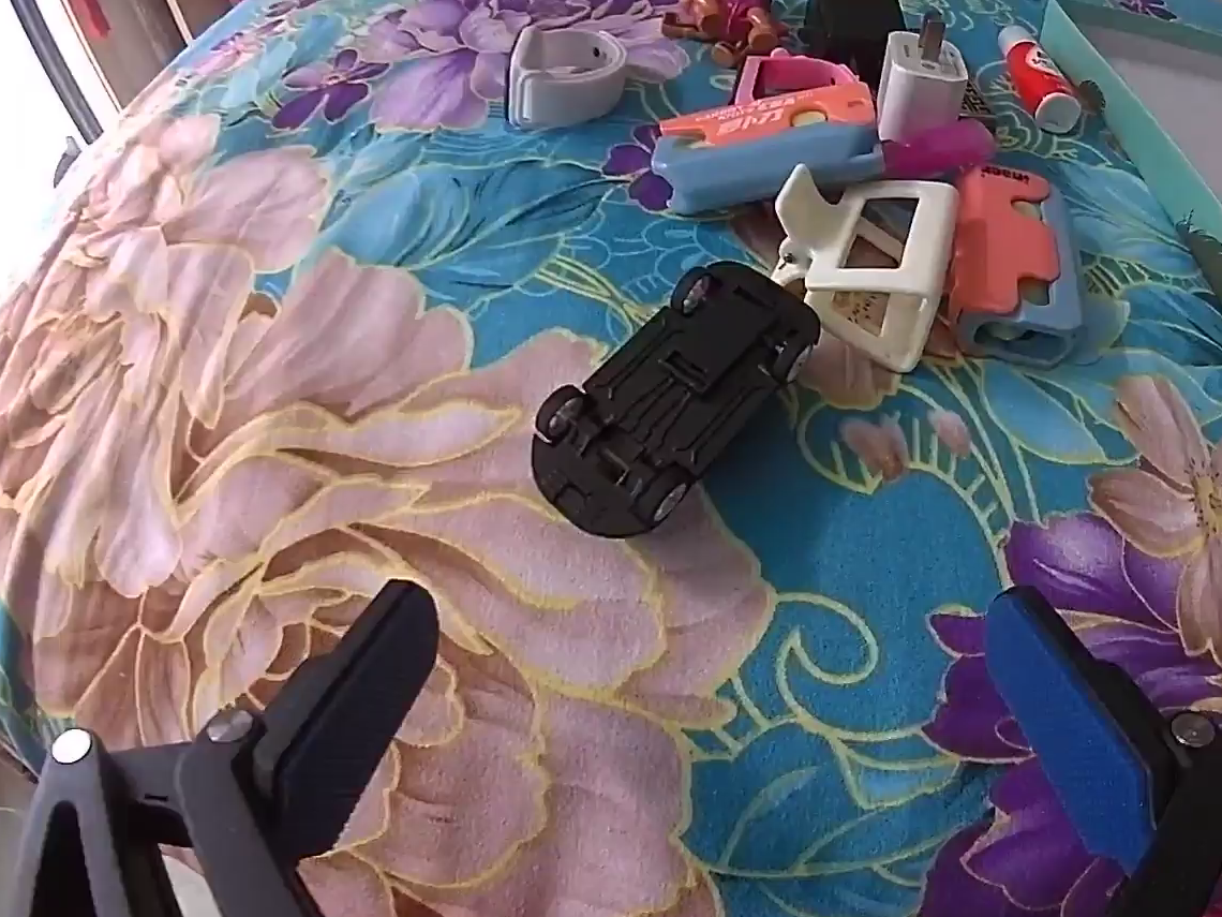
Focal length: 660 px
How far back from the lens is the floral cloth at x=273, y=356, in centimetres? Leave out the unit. 17.8
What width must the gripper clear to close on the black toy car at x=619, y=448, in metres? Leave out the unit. 0.034
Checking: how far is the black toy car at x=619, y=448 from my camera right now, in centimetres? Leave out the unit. 13.9
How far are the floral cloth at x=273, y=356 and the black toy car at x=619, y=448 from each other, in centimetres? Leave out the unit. 12.9
